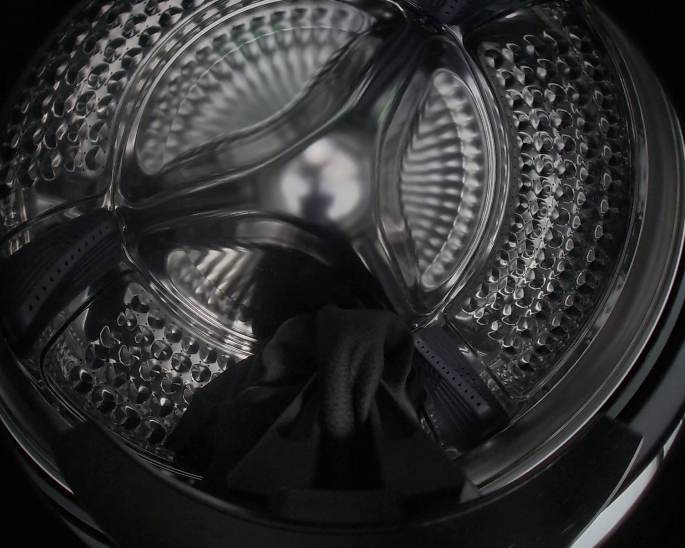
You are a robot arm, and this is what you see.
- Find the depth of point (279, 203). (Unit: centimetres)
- 15.2 centimetres
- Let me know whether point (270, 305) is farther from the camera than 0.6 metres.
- no
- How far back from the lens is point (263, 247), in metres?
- 0.180 metres
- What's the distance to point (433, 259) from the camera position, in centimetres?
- 25.3 centimetres
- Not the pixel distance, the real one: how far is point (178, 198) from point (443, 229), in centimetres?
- 31.9 centimetres
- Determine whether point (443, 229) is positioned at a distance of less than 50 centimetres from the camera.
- yes
